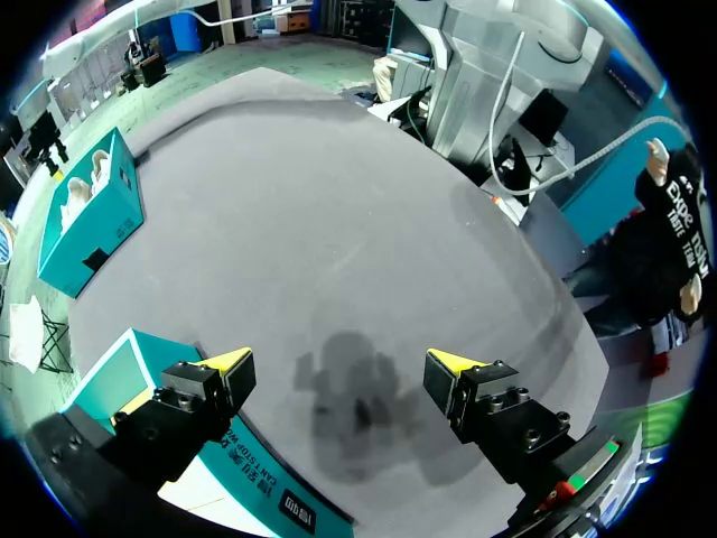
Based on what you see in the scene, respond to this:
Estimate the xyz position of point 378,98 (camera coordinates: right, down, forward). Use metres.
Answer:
(0.244, -1.513, 1.706)

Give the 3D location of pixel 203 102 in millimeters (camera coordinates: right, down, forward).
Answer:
(-527, -593, 568)

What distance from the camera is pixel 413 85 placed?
37.95 inches

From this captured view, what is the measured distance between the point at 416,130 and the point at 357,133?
0.44m

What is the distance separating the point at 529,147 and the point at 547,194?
61.7cm

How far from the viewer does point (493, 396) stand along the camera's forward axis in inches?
2.46

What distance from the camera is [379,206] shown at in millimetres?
408

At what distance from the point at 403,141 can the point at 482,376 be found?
553mm

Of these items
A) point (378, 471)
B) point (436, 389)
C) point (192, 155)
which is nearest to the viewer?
point (436, 389)

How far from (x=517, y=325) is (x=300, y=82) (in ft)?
3.01

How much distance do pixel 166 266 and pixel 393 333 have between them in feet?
1.31

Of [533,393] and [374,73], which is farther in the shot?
[374,73]

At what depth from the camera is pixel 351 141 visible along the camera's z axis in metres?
0.48

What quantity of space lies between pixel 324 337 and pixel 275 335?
6.9 cm

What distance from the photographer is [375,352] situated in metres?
0.31

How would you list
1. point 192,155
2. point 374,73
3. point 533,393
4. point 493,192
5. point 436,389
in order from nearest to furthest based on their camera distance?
point 436,389, point 533,393, point 192,155, point 493,192, point 374,73

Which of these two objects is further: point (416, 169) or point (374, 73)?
point (374, 73)

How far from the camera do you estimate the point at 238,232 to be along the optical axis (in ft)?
1.20

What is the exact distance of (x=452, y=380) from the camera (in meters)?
0.08

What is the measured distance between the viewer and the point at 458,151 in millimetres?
731

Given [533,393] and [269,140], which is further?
[269,140]

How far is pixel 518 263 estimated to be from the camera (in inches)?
15.28

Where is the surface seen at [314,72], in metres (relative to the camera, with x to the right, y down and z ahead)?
(-0.424, -2.282, 2.039)
